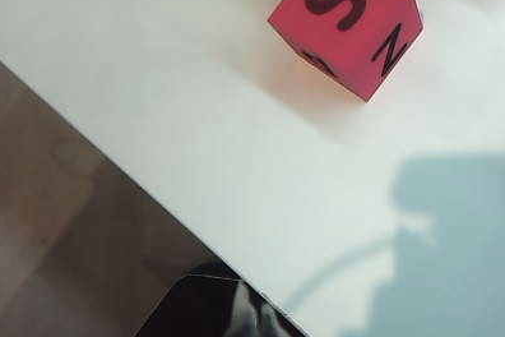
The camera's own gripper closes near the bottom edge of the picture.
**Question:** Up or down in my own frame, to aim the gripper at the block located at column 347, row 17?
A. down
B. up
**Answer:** A. down

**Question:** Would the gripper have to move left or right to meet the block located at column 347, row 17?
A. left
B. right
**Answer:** B. right

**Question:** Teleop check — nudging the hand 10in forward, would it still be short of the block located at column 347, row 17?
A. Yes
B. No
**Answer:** B. No

